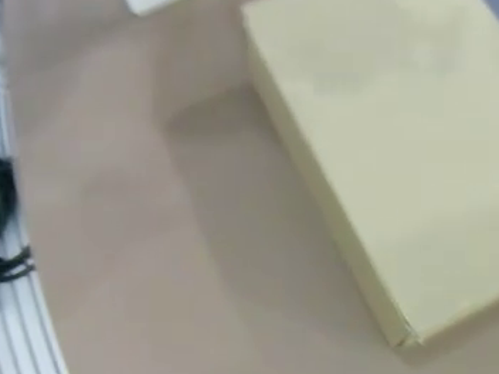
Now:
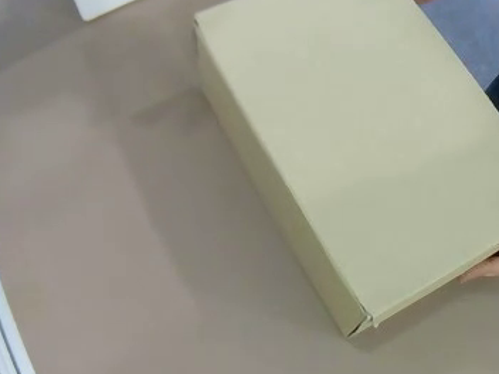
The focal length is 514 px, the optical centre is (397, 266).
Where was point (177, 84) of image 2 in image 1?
[228, 79]
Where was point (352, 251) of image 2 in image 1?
[401, 261]
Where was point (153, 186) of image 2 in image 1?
[199, 184]
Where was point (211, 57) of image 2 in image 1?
[258, 51]
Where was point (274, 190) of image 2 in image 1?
[322, 192]
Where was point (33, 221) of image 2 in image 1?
[75, 217]
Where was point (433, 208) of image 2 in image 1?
[491, 217]
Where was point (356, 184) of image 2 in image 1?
[408, 189]
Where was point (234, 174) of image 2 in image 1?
[284, 175]
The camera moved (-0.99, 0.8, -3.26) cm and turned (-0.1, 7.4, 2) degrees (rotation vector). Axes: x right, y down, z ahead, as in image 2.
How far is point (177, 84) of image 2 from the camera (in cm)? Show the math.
In image 1: (228, 79)
Lens distortion: too large to triangulate
Depth by eye ≈ 53.4 cm
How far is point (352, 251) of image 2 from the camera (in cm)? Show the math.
In image 1: (401, 261)
Lens distortion: small
With the camera's turn undone = (401, 261) rotated by (0.1, -7.4, -2) degrees = (334, 261)
Parallax in x = 334 - 352 = -18 px
Pixels from centre = 334 - 397 = -63 px
Depth = (focal length × move right - pixels from centre × move ahead) / parallax = (514 × (-0.99) - (-63) × (-3.26)) / (-18) = (-508.86 - 205.38) / (-18) = -714.24 / (-18) = 39.7 cm
